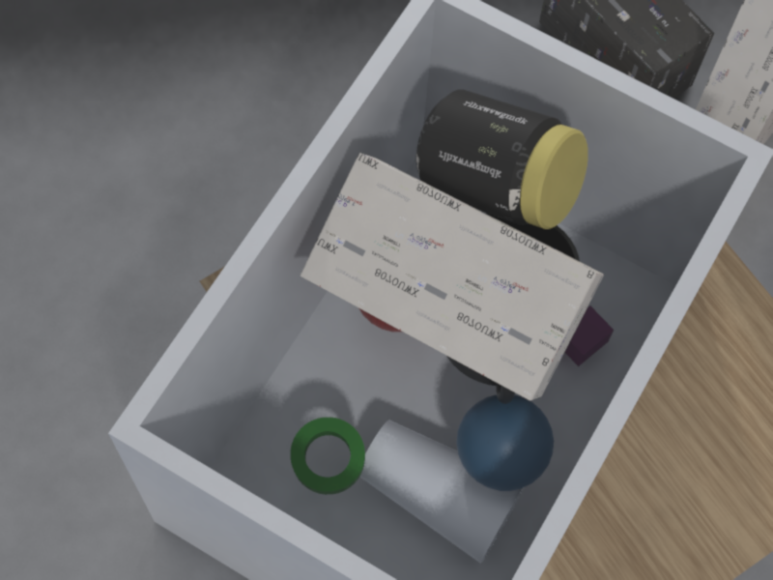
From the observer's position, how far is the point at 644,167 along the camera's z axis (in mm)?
1011

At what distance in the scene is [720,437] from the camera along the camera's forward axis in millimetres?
1087

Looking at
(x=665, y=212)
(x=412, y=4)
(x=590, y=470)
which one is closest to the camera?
(x=590, y=470)

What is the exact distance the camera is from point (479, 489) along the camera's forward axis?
0.999 metres

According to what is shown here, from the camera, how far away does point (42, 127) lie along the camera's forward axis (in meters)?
1.176

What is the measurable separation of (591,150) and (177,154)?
0.347 meters

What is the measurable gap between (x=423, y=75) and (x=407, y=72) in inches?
1.97

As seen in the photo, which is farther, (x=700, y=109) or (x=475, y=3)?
(x=700, y=109)

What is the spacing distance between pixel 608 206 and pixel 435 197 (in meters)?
0.223

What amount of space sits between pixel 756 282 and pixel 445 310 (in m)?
0.345

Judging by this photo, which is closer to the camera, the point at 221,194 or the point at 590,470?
the point at 590,470

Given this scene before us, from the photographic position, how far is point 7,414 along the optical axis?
42.55 inches

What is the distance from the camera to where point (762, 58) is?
3.360 ft

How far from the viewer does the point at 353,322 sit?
1.113 meters

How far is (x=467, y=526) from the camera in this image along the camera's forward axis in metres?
0.997

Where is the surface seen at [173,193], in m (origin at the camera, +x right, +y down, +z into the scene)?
(-0.172, -0.077, 1.156)

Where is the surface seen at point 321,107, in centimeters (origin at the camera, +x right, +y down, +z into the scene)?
(-5.4, -15.1, 119.0)

